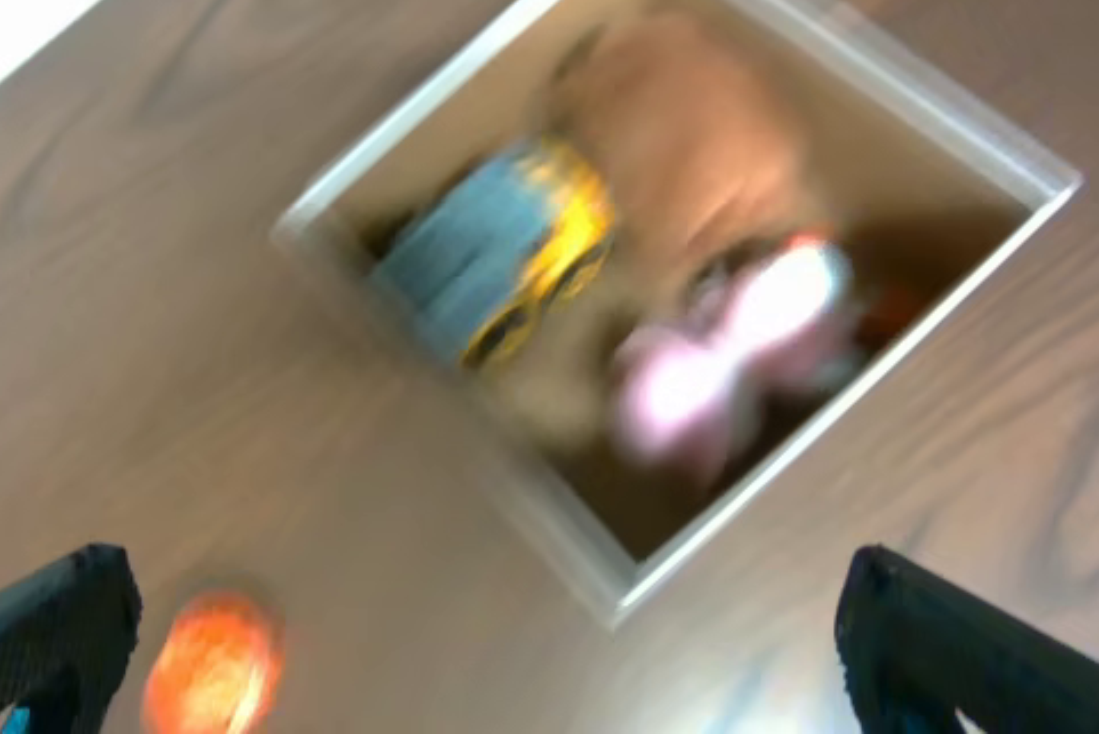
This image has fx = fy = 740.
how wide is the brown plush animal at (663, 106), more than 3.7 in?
Nope
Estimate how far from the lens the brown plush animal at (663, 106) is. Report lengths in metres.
0.284
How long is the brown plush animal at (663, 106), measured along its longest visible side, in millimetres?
100
